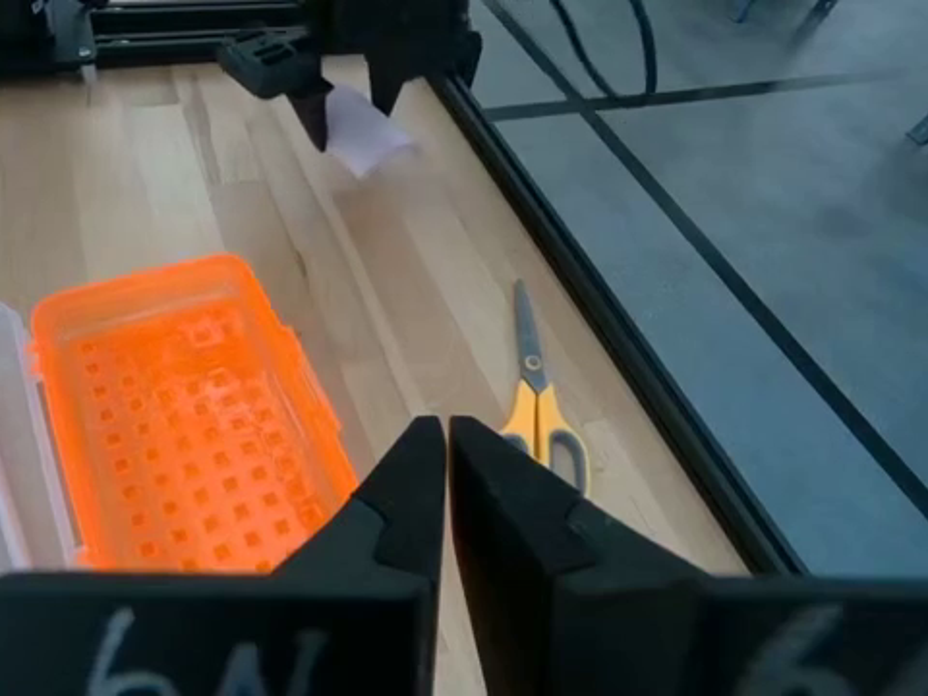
From the camera's view, if the gripper moved a little rightward, would the space between it and the yellow-handled scissors get larger or smaller?
[A] smaller [B] larger
A
After rotating the image 180 degrees, is the orange lid on the right or left of the yellow-handled scissors?
[A] left [B] right
B
Of two statements, 'the orange lid is left of the centre' and 'the orange lid is right of the centre', which is true, the first or the second?
[A] the first [B] the second
A
